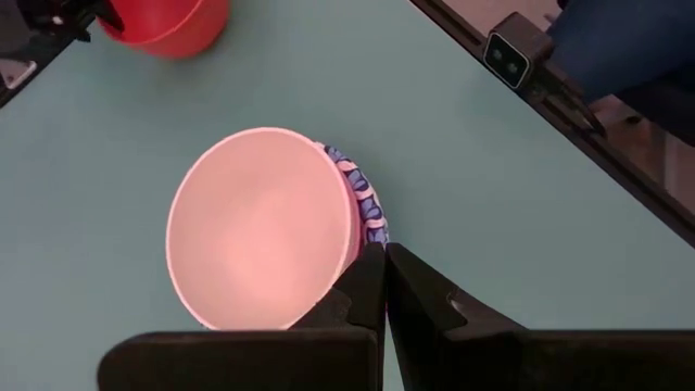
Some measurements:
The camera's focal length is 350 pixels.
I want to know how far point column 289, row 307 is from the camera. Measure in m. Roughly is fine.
0.30 meters
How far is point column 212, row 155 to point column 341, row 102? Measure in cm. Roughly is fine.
15 centimeters
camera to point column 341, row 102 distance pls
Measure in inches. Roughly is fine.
15 inches
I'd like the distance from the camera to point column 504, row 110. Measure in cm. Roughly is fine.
33 centimeters
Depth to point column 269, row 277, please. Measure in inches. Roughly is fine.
13 inches
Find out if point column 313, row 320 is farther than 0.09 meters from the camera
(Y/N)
N
